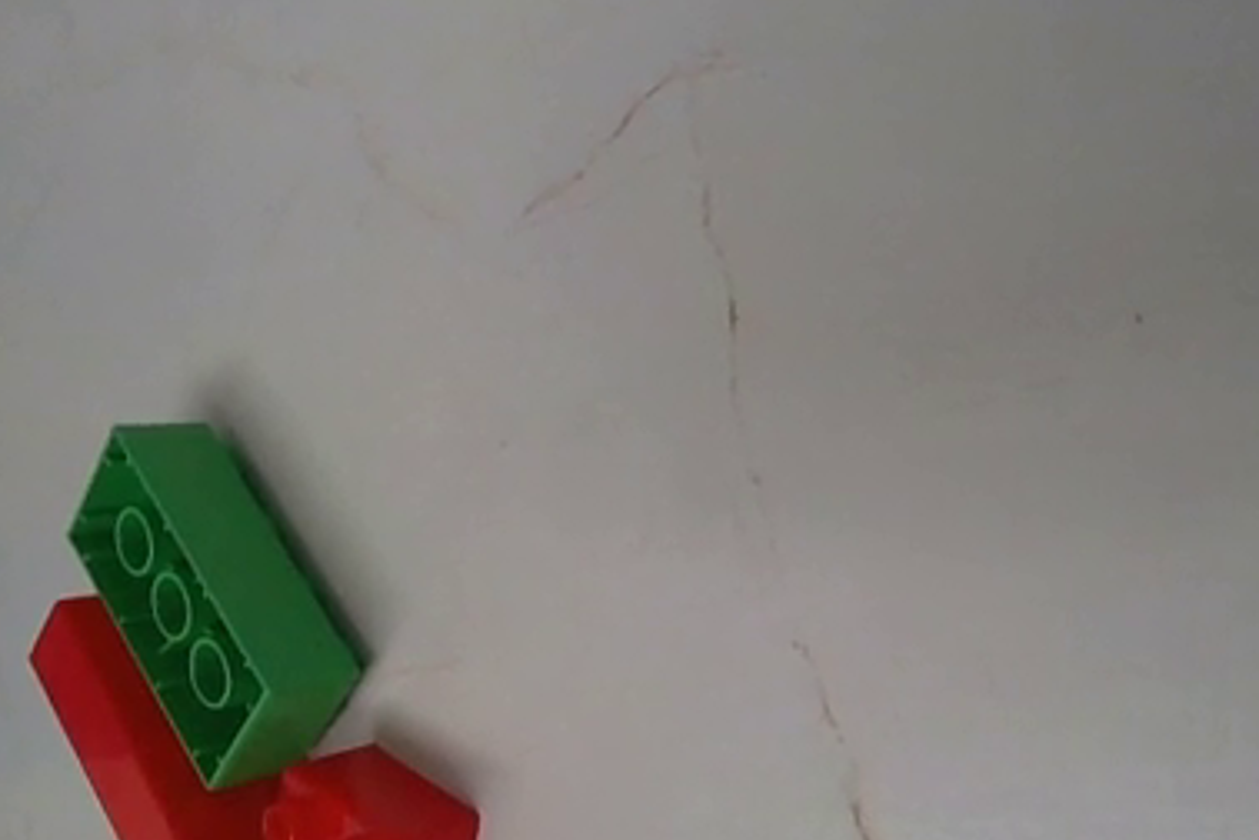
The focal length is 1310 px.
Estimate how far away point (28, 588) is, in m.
0.32
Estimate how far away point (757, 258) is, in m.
0.18
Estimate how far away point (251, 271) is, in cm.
24.8
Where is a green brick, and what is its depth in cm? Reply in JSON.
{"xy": [241, 648], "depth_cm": 22.7}
